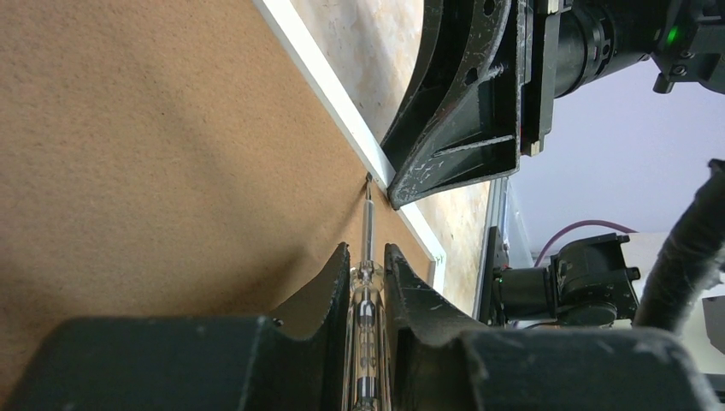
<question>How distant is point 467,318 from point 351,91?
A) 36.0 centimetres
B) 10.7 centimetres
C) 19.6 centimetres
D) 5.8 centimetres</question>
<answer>C</answer>
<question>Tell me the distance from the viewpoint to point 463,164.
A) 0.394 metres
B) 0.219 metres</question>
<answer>B</answer>
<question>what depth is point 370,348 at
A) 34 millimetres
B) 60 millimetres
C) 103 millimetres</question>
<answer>C</answer>
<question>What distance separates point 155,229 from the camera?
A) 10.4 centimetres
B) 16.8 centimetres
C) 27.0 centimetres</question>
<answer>A</answer>
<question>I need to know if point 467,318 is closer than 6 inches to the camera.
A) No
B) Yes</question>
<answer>B</answer>
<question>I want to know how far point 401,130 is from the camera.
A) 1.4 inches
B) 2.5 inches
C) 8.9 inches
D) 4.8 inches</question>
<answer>C</answer>
